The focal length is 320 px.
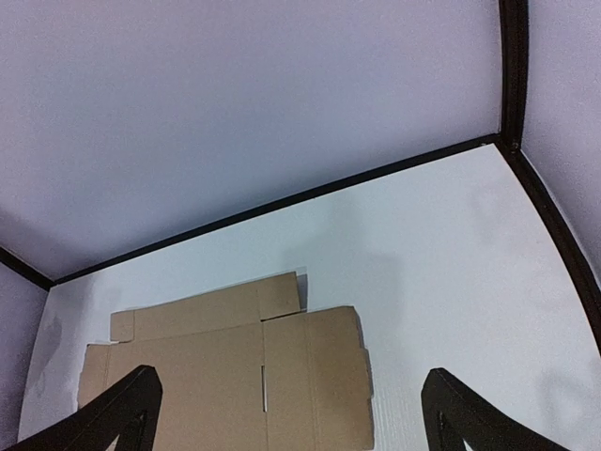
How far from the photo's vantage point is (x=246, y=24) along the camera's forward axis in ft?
1.05

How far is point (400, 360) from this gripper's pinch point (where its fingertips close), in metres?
0.27

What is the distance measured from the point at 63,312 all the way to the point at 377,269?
734mm

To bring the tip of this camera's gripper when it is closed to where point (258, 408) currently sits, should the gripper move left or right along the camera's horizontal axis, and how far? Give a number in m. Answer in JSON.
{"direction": "left", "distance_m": 0.041}

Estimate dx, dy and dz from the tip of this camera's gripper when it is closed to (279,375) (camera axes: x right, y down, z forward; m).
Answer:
(-0.016, 0.128, 0.267)

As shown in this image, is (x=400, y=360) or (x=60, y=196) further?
(x=60, y=196)

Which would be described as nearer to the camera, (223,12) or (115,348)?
(223,12)

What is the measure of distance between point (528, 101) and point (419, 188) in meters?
0.23

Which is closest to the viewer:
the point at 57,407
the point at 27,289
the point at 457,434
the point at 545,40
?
the point at 457,434

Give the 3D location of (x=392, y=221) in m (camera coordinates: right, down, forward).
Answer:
(0.136, -0.006, 0.421)

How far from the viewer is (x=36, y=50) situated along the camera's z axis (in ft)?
0.97

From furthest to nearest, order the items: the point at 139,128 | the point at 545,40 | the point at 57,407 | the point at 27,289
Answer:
the point at 27,289 → the point at 57,407 → the point at 139,128 → the point at 545,40

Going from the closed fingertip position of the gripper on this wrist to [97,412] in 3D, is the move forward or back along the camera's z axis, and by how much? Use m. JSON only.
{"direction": "back", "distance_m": 0.033}

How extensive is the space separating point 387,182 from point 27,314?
1001 mm

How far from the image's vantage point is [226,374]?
387 millimetres

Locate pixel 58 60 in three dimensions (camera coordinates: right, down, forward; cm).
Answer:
(-31.6, -22.4, 31.6)

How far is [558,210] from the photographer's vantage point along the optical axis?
12.98 inches

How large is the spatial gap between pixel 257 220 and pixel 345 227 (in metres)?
0.15

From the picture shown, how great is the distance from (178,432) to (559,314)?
495 millimetres

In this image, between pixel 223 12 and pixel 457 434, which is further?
pixel 223 12

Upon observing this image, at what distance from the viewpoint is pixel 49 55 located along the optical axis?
0.31 meters

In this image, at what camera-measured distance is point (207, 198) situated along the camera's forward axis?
0.55 m

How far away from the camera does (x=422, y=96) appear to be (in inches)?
15.68

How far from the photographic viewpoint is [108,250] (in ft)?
2.17

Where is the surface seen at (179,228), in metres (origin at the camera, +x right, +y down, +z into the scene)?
(-0.221, 0.006, 0.608)

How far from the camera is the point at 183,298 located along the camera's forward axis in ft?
1.63

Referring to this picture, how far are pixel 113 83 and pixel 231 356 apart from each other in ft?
1.32
